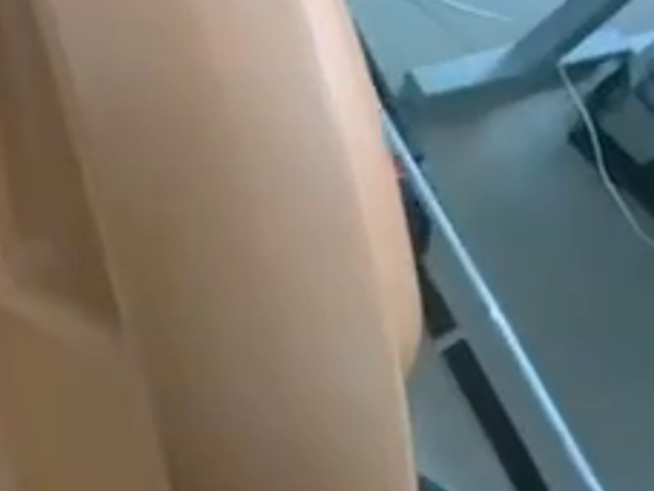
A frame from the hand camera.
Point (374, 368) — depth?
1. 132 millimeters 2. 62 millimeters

2.

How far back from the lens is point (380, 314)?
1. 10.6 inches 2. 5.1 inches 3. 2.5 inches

3.

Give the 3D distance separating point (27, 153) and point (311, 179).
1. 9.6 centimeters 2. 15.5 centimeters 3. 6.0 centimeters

1.

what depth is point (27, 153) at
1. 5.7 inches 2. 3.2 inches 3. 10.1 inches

1.

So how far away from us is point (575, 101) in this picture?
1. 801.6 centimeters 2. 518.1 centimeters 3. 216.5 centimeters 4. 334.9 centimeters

3.

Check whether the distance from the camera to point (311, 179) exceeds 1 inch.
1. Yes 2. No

1.

